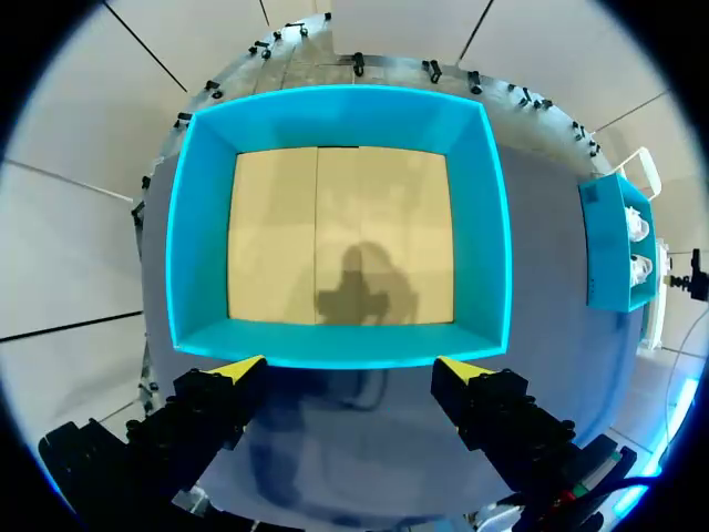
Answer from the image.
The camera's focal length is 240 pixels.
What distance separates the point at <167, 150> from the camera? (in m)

1.086

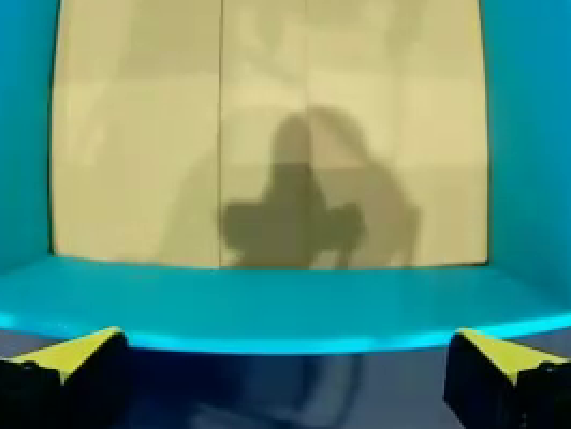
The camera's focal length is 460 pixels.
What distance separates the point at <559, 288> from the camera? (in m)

0.235

